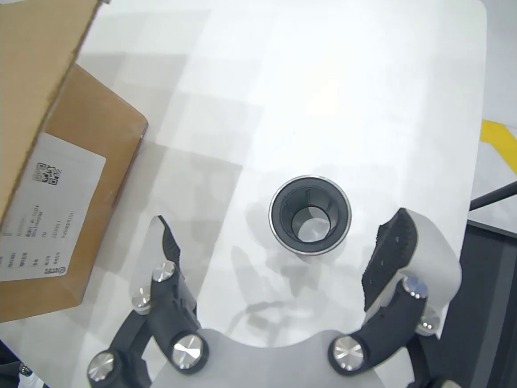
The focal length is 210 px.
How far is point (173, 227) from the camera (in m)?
0.228
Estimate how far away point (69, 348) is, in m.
0.227
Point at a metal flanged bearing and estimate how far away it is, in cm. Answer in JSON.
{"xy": [305, 198], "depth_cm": 15.2}
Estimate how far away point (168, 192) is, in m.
0.238
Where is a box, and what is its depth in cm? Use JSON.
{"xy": [70, 140], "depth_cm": 18.2}
